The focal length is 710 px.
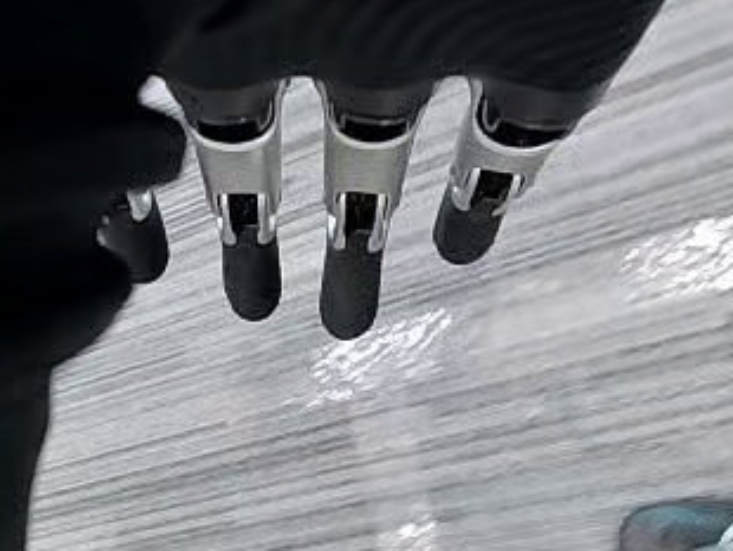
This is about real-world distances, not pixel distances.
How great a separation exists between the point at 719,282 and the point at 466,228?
430 mm

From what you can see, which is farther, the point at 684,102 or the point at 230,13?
the point at 684,102

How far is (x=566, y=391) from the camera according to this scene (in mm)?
543

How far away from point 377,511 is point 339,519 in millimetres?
34

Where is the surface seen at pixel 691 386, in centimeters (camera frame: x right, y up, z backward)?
(22.7, -8.0, -52.0)

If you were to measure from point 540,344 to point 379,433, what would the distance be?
0.146 meters

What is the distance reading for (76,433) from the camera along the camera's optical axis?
2.287ft

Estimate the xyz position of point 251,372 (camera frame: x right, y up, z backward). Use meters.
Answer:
(-0.105, -0.089, -0.636)

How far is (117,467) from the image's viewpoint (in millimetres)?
672

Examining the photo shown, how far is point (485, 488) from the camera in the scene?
0.546 m

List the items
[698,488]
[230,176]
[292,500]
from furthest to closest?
[292,500], [698,488], [230,176]

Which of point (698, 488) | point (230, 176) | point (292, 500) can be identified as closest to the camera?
point (230, 176)

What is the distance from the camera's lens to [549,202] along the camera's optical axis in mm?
574

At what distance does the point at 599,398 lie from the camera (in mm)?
535

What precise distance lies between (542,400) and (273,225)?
43.1 cm

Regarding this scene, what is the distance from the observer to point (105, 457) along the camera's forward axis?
67.9cm

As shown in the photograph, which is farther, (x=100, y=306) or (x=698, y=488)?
(x=698, y=488)

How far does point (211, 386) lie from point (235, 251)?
1.682 feet

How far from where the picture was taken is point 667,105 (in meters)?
0.563

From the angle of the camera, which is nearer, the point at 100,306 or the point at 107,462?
the point at 100,306

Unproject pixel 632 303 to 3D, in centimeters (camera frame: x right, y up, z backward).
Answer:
(19.2, -2.3, -54.2)

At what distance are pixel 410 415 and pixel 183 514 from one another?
0.792 feet

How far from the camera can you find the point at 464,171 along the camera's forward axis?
146mm
